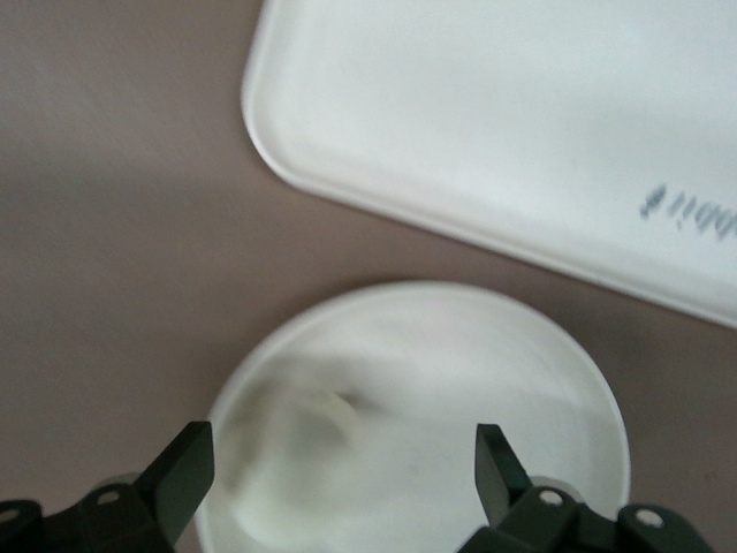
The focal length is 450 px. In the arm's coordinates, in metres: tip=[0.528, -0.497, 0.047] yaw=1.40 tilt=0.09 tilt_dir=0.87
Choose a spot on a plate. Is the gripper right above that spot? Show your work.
Plate: at (347, 419)
Where the gripper would land: (342, 403)
Offset right in the picture ≈ 0.001 m
Offset up in the picture ≈ -0.008 m
Picture right, in the arm's axes = (cos(yaw), sin(yaw)) = (cos(1.40), sin(1.40)) = (0.170, 0.985)
Picture up, in the arm's axes = (-sin(yaw), cos(yaw)) = (-0.985, 0.170)
Move = offset right × picture right + offset up × picture up = 0.001 × (0.170, 0.985) + (-0.008) × (-0.985, 0.170) = (0.008, 0.000) m
New position = tip + move = (0.528, -0.497) + (0.008, 0.000) = (0.536, -0.497) m
Length of the move = √(0.008² + 0.000²) = 0.008 m
Lined up (within 0.02 m)? 0.008 < 0.02, so yes
